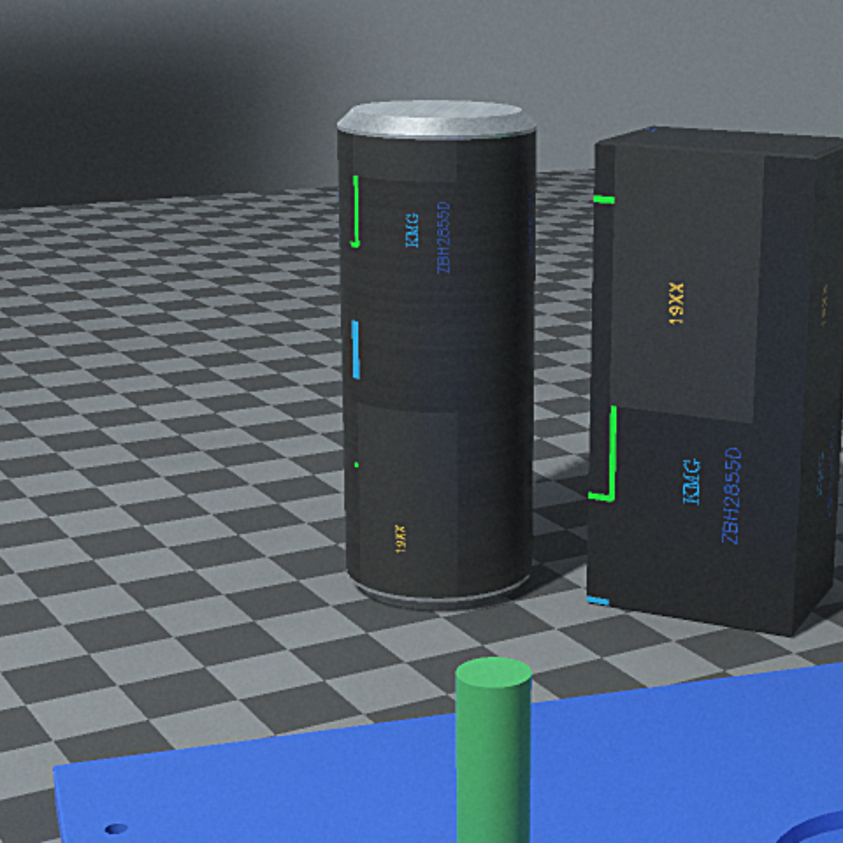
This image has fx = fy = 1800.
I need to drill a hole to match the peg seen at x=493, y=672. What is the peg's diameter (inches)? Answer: 0.5 inches
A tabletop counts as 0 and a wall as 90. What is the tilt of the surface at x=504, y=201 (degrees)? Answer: 90 deg
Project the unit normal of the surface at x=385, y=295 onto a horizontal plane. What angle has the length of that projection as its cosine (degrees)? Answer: 0 deg
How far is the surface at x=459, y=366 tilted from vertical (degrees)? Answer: 0 deg
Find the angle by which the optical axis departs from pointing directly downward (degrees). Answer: 74 deg
